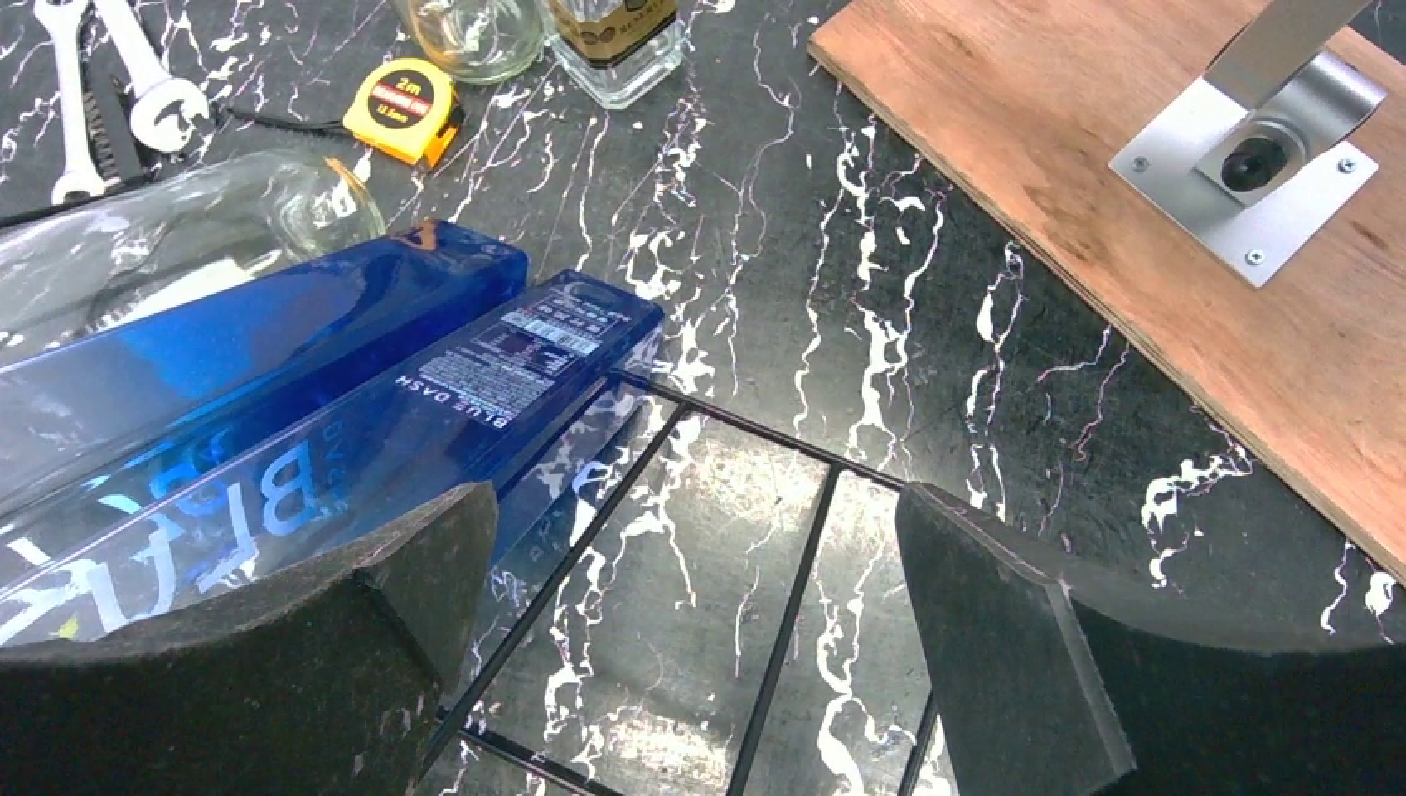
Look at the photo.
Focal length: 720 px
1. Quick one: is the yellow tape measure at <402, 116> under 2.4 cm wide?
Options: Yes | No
No
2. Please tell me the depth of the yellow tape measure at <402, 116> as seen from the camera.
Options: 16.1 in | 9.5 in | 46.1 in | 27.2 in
16.1 in
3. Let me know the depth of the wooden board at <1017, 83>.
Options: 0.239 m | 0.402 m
0.402 m
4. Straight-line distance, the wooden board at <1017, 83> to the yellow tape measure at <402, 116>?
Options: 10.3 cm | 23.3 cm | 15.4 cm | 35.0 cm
35.0 cm
